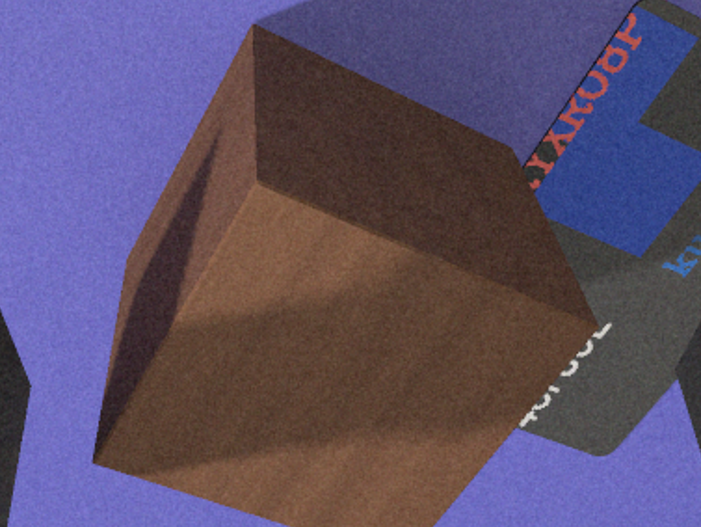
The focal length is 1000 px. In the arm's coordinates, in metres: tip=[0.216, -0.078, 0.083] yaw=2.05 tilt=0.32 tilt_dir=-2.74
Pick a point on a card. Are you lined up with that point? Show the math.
Card: at (677, 200)
Spot straight below the gripper: (337, 202)
Gap right in the image ≈ 0.060 m
Gap up in the image ≈ -0.001 m
Image right, in the arm's axes = (cos(yaw), sin(yaw)) = (cos(2.05), sin(2.05)) = (-0.461, 0.887)
Image up, in the arm's axes = (-sin(yaw), cos(yaw)) = (-0.887, -0.461)
Move = gap right × image right + gap up × image up = 0.060 × (-0.461, 0.887) + (-0.001) × (-0.887, -0.461) = (-0.027, 0.054) m
New position = tip + move = (0.216, -0.078) + (-0.027, 0.054) = (0.189, -0.024) m
Length of the move = √((-0.027)² + 0.054²) = 0.060 m
Lined up (within 0.02 m)? 0.060 ≥ 0.02, so no
